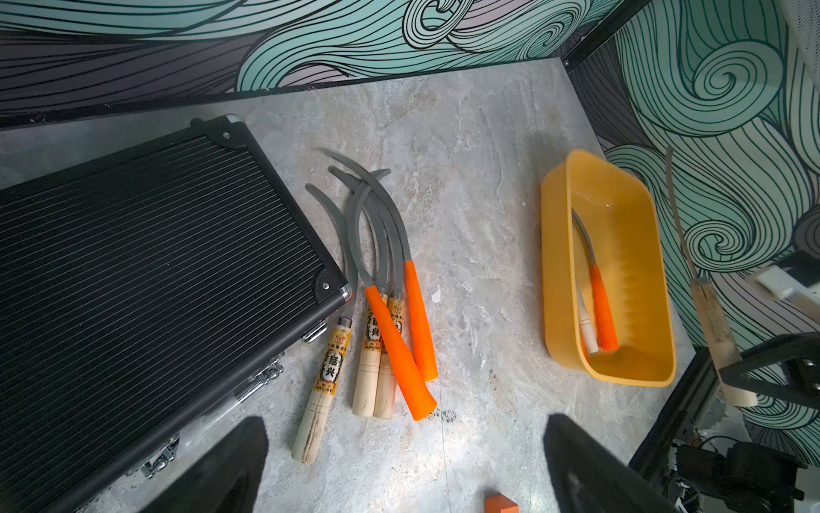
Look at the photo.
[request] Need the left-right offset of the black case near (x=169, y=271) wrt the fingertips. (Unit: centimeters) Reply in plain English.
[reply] Looks like 19.1 centimeters left.
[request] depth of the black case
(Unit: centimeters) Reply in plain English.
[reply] I'd estimate 23.3 centimeters.
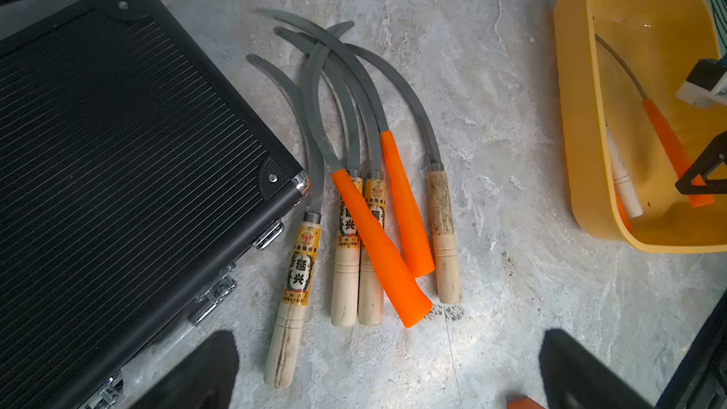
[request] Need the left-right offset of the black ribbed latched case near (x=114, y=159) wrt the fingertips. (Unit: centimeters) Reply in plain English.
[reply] Looks like 18.8 centimeters left.
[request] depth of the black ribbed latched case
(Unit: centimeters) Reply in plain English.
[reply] I'd estimate 21.7 centimeters.
